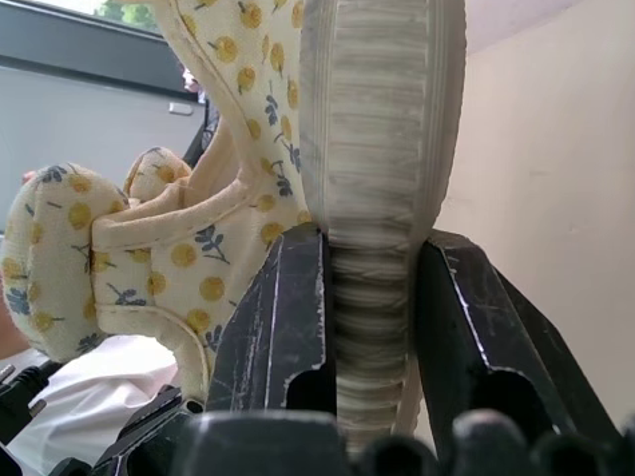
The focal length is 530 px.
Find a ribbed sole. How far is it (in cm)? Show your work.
Position in the image: (383, 36)
Edges: (304, 184), (445, 187)
Apparent size = √((445 - 304)² + (187 - 184)²) = 141 px
Physical size ≈ 2.3 cm
Distance = focal length · physical size / apparent size = 530 · 2.3 / 141 = 8.6 cm
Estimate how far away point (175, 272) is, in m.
0.142
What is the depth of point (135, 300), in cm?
14.5
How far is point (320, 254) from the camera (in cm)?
8.0
